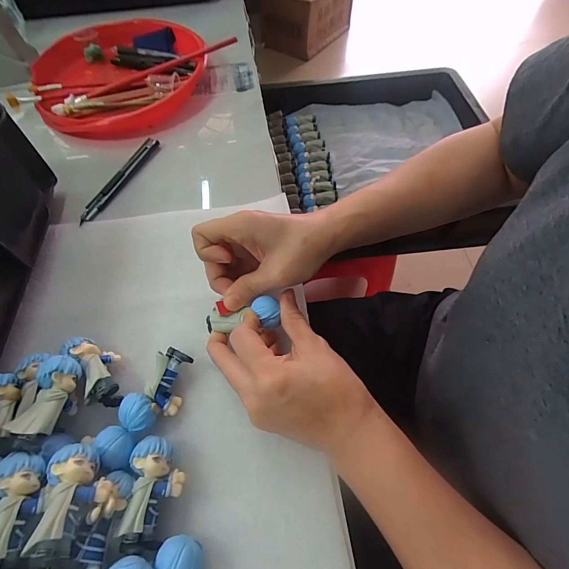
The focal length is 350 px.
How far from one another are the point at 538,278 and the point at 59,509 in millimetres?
296

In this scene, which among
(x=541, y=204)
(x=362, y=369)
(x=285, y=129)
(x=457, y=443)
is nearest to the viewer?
(x=541, y=204)

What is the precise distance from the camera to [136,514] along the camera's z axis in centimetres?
21.2

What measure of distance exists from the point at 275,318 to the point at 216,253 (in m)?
0.066

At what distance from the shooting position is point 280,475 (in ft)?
0.815

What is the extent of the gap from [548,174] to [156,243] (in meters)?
0.319

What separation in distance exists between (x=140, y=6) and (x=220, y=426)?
0.795 m

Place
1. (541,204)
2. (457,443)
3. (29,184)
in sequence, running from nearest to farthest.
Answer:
(541,204), (457,443), (29,184)

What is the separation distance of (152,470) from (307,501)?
104 mm

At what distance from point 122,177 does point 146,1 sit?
0.495 m

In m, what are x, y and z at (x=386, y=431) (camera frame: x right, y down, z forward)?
(0.062, 0.090, 0.223)

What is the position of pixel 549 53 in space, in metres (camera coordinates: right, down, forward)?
(0.200, -0.175, 0.269)

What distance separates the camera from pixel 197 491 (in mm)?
244

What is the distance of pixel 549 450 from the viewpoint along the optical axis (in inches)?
7.52

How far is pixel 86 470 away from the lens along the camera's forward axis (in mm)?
211

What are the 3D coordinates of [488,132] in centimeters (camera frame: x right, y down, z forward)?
(17.9, -13.5, 31.3)

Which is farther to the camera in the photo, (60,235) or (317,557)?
(60,235)

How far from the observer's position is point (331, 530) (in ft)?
0.766

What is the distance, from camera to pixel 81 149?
17.17 inches

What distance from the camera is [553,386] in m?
0.192

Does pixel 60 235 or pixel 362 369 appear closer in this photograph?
pixel 60 235

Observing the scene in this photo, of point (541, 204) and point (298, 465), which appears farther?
point (298, 465)

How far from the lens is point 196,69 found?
477 millimetres
